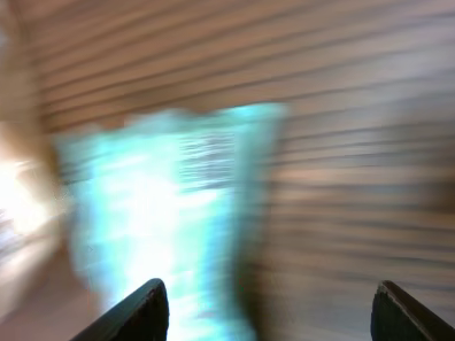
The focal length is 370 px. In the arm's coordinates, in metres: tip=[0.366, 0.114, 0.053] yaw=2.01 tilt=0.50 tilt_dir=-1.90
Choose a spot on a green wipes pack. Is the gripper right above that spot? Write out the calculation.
Green wipes pack: pixel (164, 175)
Where the gripper would land: (323, 236)
Gap right in the picture ~ -0.066 m
Gap up in the picture ~ 0.024 m
Picture right, in the arm's axes = (cos(yaw), sin(yaw)) = (cos(2.01), sin(2.01)) = (-0.425, 0.905)
Picture up, in the arm's axes = (-sin(yaw), cos(yaw)) = (-0.905, -0.425)
Move = gap right * picture right + gap up * picture up = -0.066 * (-0.425, 0.905) + 0.024 * (-0.905, -0.425) = (0.006, -0.070) m
Goal = tip + move = (0.366, 0.114) + (0.006, -0.070) = (0.372, 0.044) m
Distance to move = sqrt(0.006**2 + (-0.070)**2) = 0.070 m
Lined up (within 0.02 m)? 0.070 >= 0.02, so no
